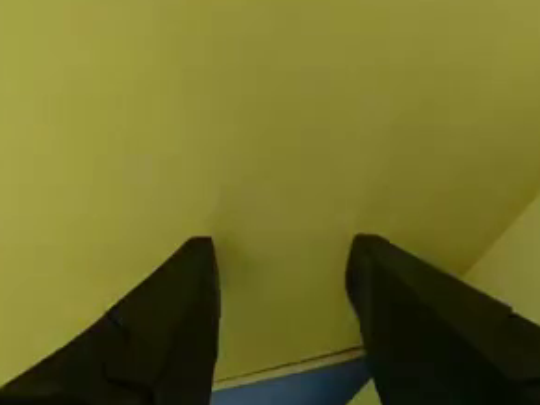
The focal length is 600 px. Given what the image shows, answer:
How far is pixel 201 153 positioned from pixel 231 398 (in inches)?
1.77

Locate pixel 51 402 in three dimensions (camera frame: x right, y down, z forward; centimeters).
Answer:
(-1.2, 1.1, 3.4)

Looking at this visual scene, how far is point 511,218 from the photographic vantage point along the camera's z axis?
0.10 meters

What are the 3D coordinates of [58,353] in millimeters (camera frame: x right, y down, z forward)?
(-22, 16, 63)

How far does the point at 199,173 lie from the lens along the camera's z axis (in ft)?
0.33

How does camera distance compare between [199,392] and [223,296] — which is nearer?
[199,392]

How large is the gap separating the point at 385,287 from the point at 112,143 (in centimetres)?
4.9

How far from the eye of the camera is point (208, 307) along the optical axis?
0.09m

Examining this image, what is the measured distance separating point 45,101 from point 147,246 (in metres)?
0.03

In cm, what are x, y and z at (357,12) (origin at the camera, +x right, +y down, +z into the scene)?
(1.4, -3.0, 9.3)

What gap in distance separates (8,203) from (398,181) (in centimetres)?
6.6

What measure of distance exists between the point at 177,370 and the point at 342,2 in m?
0.06

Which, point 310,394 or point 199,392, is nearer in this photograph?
point 199,392

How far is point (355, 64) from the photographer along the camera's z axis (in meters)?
0.10

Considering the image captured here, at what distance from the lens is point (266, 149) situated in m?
0.10

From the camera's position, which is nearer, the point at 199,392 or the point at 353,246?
the point at 199,392

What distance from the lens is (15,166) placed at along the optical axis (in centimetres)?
9.9

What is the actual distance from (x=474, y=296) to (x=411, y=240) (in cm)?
2.3

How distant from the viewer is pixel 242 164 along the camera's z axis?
99 millimetres

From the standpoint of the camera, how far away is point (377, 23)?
9.4cm

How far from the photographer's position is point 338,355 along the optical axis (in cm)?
10.9
